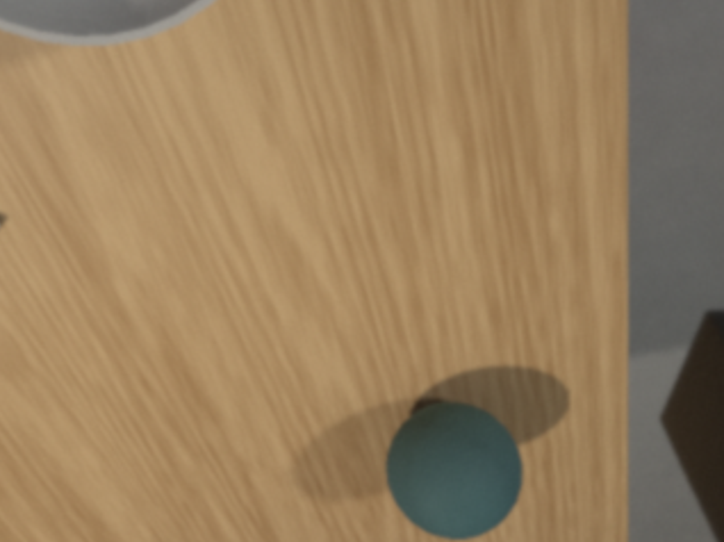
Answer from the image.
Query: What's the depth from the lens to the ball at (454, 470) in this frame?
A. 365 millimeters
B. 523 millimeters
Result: A. 365 millimeters
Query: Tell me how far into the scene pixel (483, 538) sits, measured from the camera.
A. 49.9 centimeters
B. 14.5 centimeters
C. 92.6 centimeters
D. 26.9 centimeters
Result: A. 49.9 centimeters
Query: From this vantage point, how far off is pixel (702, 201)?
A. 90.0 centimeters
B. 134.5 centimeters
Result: B. 134.5 centimeters
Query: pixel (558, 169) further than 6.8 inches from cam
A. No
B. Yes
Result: B. Yes
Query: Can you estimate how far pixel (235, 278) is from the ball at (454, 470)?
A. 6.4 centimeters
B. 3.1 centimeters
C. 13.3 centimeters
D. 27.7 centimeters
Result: C. 13.3 centimeters
